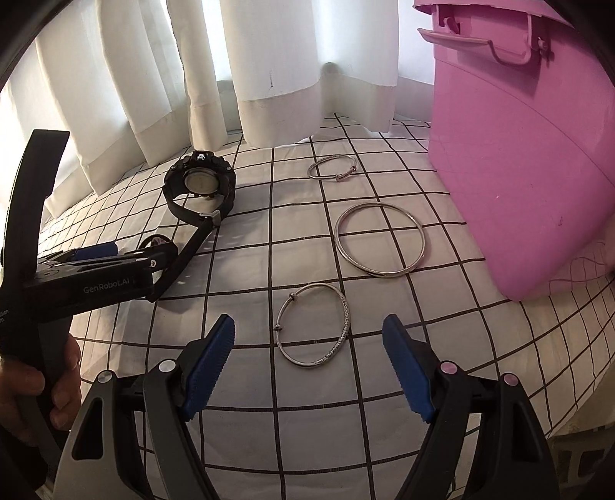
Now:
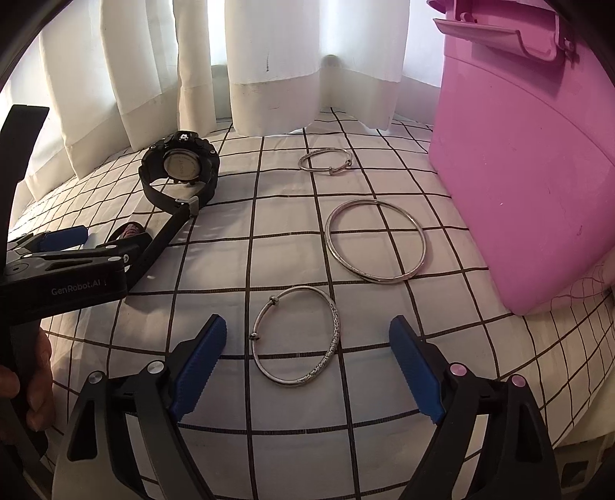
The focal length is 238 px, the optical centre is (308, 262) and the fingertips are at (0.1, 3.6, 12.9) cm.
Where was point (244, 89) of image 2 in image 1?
[252, 105]
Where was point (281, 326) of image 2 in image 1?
[300, 317]
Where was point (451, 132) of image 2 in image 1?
[446, 133]
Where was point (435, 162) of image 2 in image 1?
[434, 160]
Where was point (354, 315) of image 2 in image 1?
[362, 306]
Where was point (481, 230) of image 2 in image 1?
[476, 224]
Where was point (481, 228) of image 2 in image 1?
[476, 222]
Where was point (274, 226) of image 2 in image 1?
[289, 232]
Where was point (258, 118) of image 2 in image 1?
[267, 131]
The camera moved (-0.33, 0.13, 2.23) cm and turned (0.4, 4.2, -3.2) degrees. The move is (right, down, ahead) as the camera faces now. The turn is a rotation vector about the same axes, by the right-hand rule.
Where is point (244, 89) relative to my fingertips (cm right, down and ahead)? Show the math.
In image 1: (252, 105)
Lens distortion: too large to triangulate
Estimated depth ≈ 18.5 cm
Right of the camera ≈ -6.4 cm
Down from the camera ≈ -17.3 cm
From the fingertips = (right, down, depth) - fingertips = (-6.4, -17.3, 18.5) - (0.1, 3.6, 12.9) = (-6.5, -20.9, 5.6) cm
Between the fingers? no
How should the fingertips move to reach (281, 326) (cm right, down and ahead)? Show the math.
In image 1: (300, 317)
Lens distortion: small
Corrected for the turn = (300, 317) rotated by (-0.4, -4.2, 3.2) degrees = (279, 318)
Parallax in y = 318 - 326 = -8 px, too small to triangulate
Estimated depth ≈ 11.9 cm
Right of the camera = (x - centre x) * depth / focal length = (281 - 308) * 11.9 / 238 = -1.4 cm
Down from the camera = (y - centre y) * depth / focal length = (326 - 262) * 11.9 / 238 = 3.2 cm
From the fingertips = (right, down, depth) - fingertips = (-1.4, 3.2, 11.9) - (0.1, 3.6, 12.9) = (-1.5, -0.4, -1.0) cm
Between the fingers? yes
